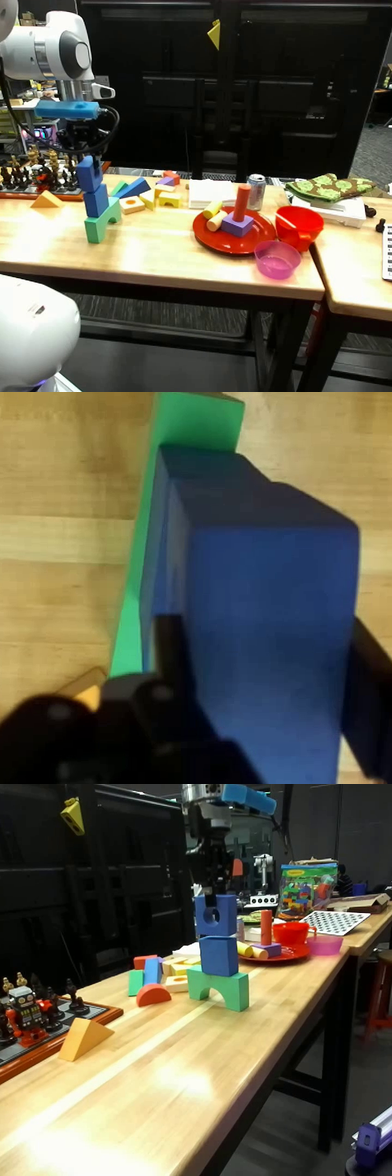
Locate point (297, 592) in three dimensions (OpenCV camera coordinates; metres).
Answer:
(0.021, 0.001, 0.147)

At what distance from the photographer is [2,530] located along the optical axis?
1.212 ft

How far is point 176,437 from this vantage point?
0.939ft

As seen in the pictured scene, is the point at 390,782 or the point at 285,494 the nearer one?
the point at 390,782

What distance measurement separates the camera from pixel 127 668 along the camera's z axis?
12.46 inches

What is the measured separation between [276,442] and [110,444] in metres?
0.089

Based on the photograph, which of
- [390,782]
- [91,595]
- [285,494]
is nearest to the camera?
[390,782]

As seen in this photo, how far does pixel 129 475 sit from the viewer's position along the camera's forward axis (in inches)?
14.41

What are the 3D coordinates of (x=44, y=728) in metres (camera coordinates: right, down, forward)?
(-0.025, 0.023, 0.110)

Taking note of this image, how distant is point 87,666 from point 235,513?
0.263 m

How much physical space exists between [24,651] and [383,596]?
0.213m

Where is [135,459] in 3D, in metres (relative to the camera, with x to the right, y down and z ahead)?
(-0.033, -0.069, 0.363)

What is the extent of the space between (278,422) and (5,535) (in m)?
0.162

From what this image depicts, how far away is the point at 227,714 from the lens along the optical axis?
0.153m

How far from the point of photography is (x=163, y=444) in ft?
0.935

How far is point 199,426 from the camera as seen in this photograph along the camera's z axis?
0.285m

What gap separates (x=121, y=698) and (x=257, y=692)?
0.036 meters

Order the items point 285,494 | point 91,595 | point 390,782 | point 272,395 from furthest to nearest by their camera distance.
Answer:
point 91,595 > point 272,395 > point 285,494 > point 390,782

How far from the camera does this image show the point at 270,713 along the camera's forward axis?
0.154 meters

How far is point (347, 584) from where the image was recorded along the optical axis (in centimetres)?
14.8

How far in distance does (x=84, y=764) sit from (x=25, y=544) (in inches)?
10.93

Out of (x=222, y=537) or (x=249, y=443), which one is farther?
(x=249, y=443)

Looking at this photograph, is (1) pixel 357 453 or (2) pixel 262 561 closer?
(2) pixel 262 561
